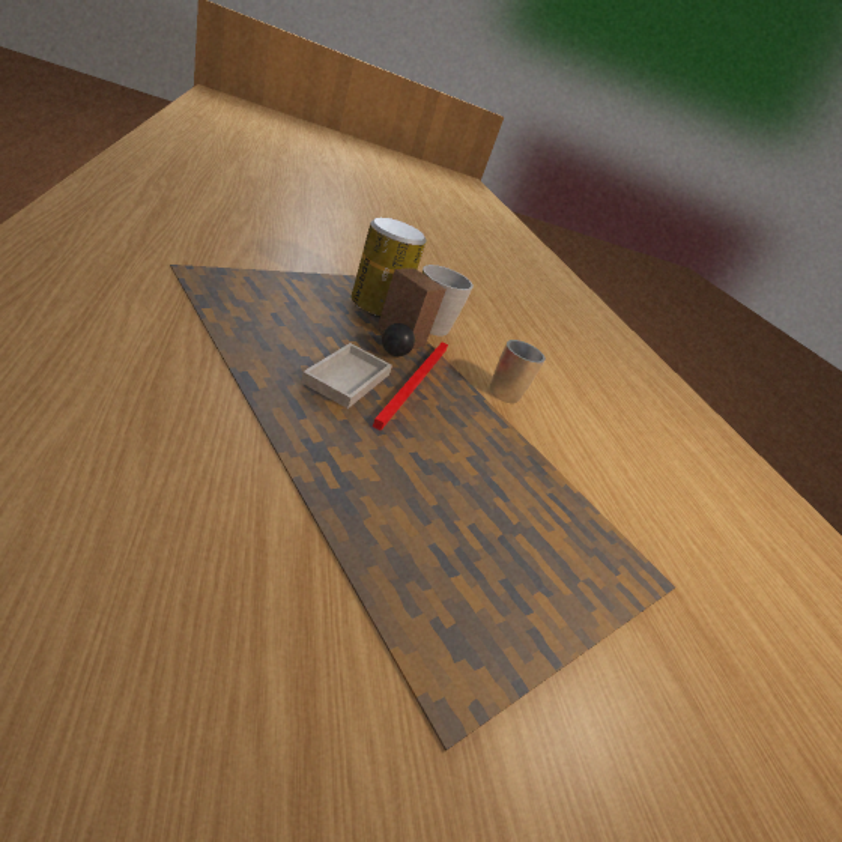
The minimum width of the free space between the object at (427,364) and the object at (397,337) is 2 centimetres.
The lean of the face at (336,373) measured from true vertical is 88 degrees.
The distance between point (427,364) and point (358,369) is 9 centimetres.
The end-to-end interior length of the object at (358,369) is 8 centimetres.
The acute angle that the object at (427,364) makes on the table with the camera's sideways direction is 70 degrees.
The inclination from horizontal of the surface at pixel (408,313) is 90 degrees.
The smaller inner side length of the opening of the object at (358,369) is 5 centimetres.
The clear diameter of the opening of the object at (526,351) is 4 centimetres.
